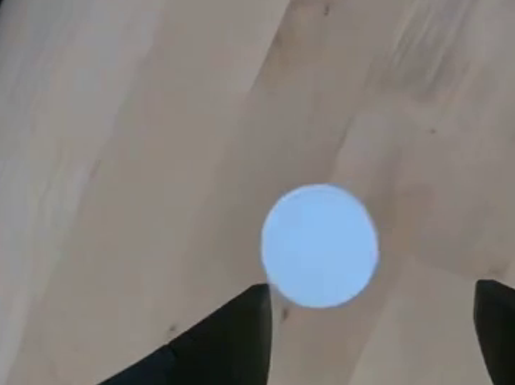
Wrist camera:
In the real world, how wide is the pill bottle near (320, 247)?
Width-wise, the pill bottle near (320, 247) comes in at 1.4 inches.
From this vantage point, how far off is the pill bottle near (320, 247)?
Along the camera's viewing axis, the pill bottle near (320, 247) is 5.4 inches out.
